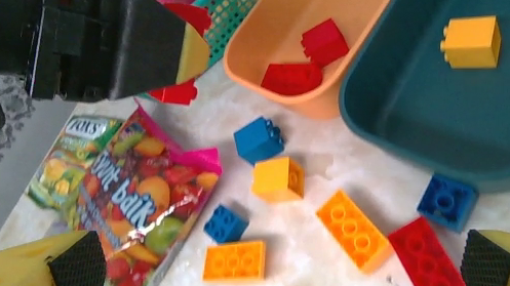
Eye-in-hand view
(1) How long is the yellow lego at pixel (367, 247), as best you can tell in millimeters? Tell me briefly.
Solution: Around 66 millimeters, longest side.
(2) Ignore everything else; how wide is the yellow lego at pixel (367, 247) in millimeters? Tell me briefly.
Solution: Around 30 millimeters across.
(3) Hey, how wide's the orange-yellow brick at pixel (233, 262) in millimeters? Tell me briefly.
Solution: Probably around 32 millimeters.
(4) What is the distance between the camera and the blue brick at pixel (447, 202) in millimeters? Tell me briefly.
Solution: Somewhere near 304 millimeters.
